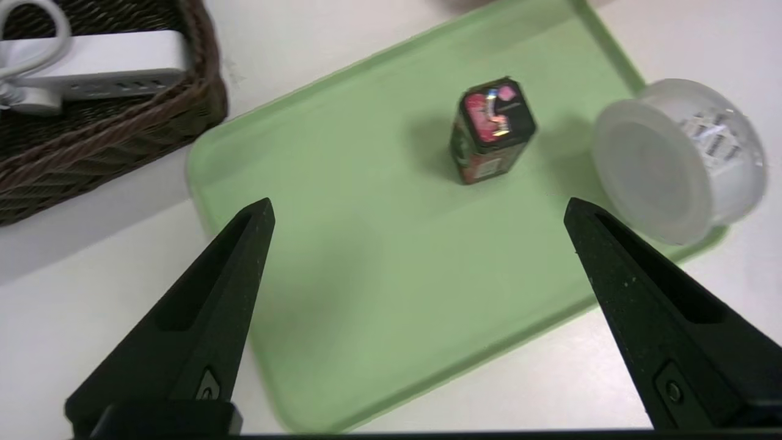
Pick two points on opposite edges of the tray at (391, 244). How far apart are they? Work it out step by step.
Real size ≈ 27.4 cm
Opposite edges: (372, 56), (506, 349)
Size in pixels = √((506 - 372)² + (349 - 56)²) = 322 px
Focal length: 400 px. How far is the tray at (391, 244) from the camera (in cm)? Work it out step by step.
Depth = focal length × real size / size in pixels = 400 × 27.4 / 322 = 34.0 cm
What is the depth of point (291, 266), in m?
0.324
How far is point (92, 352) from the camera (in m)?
0.320
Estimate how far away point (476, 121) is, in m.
0.255
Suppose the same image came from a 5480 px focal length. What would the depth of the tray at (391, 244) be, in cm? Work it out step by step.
Depth = focal length × real size / size in pixels = 5480 × 27.4 / 322 = 466.3 cm
